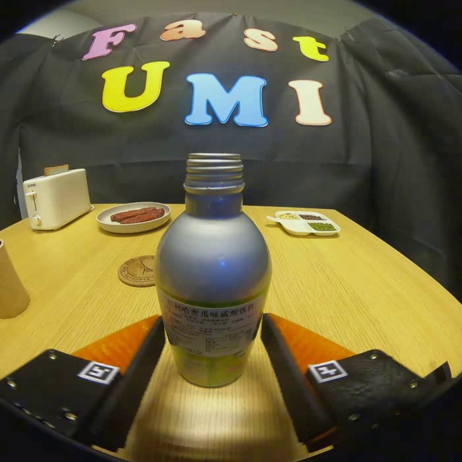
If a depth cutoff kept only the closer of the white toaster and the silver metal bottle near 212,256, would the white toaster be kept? no
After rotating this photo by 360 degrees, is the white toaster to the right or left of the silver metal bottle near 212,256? left
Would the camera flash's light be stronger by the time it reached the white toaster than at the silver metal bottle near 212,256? no
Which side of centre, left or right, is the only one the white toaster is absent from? right
